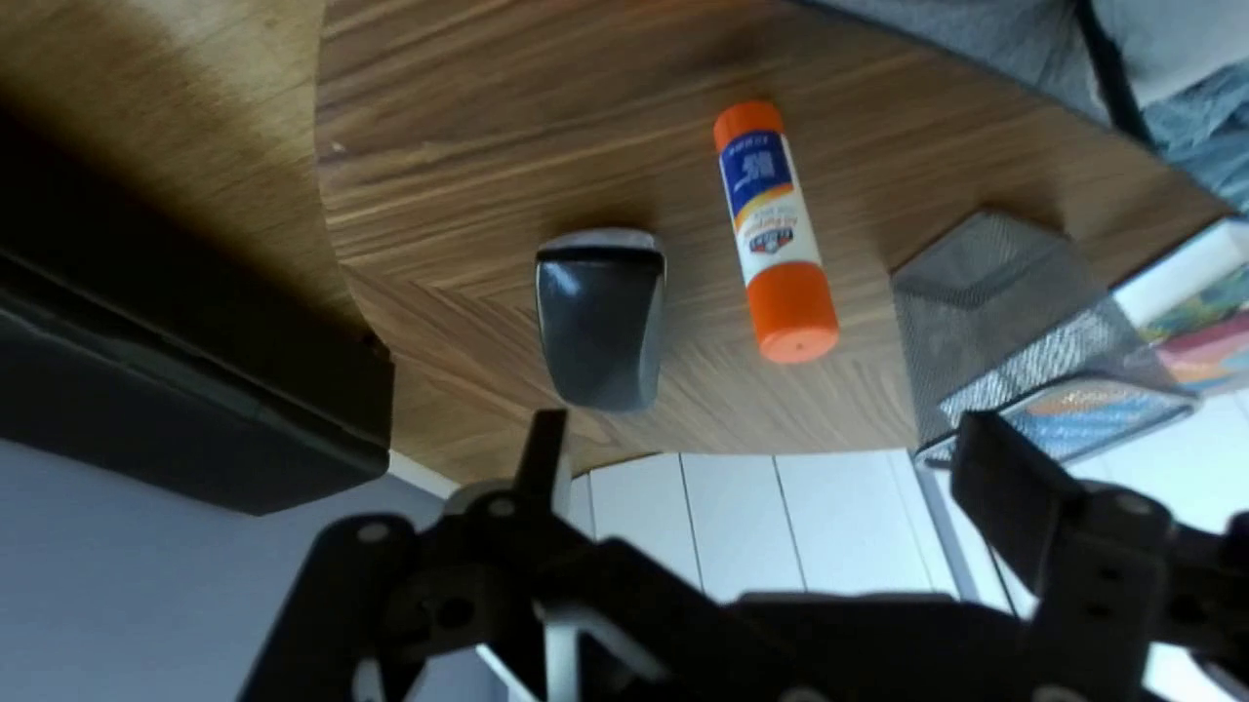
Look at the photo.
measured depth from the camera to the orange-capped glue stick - 24.7 cm
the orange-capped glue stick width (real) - 2.7 cm
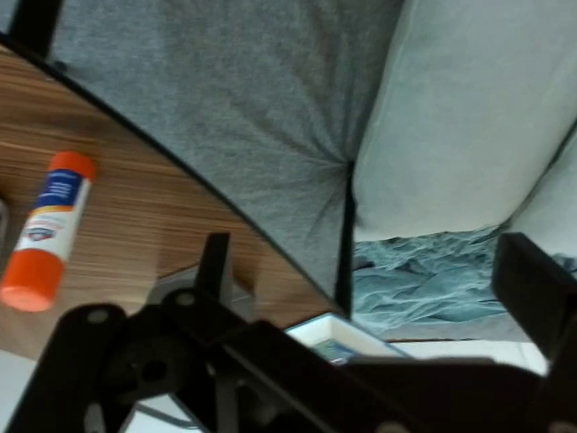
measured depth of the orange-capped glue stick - 26.8 cm
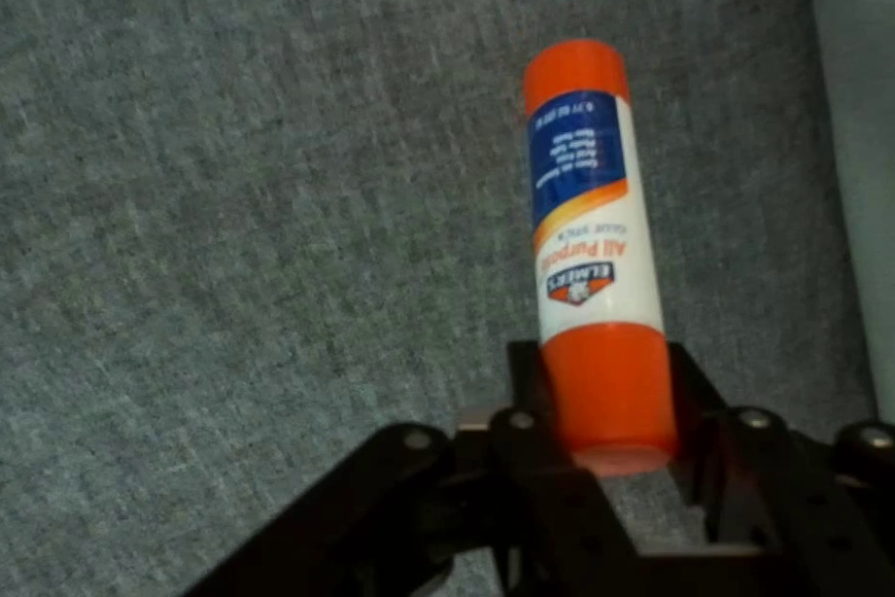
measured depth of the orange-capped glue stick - 14.8 cm
